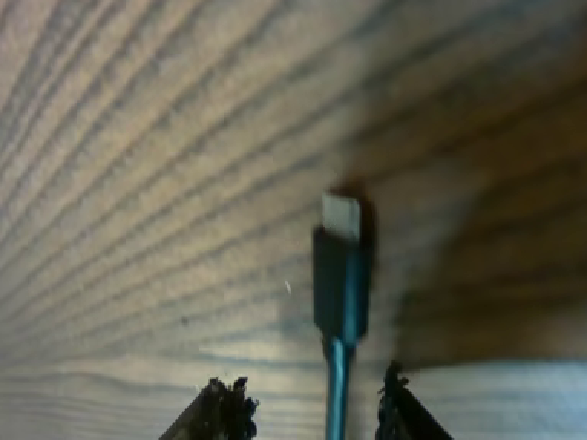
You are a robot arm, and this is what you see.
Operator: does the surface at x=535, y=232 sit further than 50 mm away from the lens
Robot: yes
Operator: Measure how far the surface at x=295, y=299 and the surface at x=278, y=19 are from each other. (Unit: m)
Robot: around 0.058 m
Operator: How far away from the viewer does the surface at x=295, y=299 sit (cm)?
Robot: around 11.1 cm
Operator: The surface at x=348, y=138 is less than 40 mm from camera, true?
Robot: no
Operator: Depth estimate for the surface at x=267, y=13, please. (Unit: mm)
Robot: around 83 mm
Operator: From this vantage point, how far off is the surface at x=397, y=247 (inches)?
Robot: around 3.5 in
